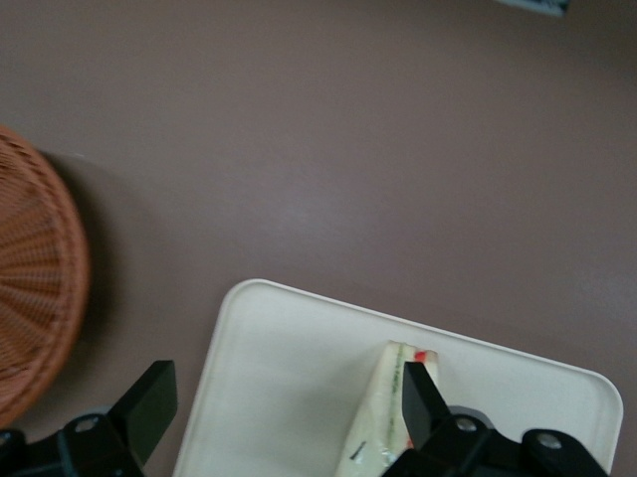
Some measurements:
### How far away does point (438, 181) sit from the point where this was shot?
14.6 in.

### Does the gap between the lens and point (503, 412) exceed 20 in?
No.

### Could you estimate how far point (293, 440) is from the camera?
14.0 in.

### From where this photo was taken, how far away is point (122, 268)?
14.6 in.

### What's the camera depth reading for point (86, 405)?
14.2 in.

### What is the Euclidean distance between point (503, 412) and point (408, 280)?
5.9 in.

